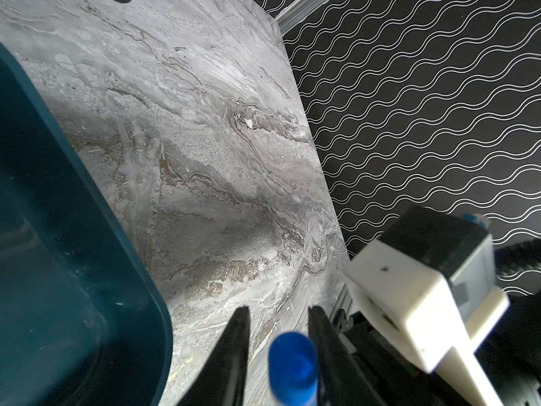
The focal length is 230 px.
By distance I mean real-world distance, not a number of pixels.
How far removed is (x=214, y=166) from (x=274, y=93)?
28.8 centimetres

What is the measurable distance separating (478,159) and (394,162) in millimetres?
172

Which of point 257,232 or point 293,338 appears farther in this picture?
point 257,232

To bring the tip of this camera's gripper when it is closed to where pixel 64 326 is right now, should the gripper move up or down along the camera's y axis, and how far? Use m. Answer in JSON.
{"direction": "down", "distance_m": 0.034}

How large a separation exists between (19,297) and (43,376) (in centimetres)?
5.0

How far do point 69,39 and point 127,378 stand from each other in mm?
266

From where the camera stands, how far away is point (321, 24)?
63.1 centimetres

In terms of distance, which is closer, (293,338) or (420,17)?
(293,338)

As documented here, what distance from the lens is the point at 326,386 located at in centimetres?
7.2

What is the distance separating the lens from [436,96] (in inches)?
20.17

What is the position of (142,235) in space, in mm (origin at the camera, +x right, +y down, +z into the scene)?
(-121, 29, 222)

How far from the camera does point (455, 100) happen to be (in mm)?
494

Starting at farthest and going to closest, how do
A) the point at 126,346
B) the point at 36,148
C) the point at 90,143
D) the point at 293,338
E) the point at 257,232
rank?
1. the point at 257,232
2. the point at 90,143
3. the point at 126,346
4. the point at 36,148
5. the point at 293,338

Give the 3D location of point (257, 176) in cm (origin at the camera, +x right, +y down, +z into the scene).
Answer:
(-2.1, -4.4, 39.1)

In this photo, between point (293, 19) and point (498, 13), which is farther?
point (293, 19)

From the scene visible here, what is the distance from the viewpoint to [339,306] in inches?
20.95

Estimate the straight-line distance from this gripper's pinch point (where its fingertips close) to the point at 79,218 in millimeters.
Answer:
142

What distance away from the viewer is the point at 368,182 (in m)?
0.64

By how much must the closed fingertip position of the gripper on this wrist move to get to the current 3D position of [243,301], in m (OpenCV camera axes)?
(-0.039, 0.075, 0.208)

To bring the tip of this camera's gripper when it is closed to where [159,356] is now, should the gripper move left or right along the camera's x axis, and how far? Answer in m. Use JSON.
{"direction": "left", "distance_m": 0.077}

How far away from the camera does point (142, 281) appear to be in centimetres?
15.1

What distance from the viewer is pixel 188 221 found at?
0.27 m

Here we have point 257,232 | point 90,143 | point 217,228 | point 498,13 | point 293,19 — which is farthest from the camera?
point 293,19

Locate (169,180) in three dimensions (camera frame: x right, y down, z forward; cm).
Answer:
(-11.2, -2.4, 25.7)

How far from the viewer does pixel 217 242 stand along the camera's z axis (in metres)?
0.29

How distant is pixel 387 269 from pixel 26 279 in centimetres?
21.6

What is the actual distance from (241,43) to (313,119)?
1.051 feet
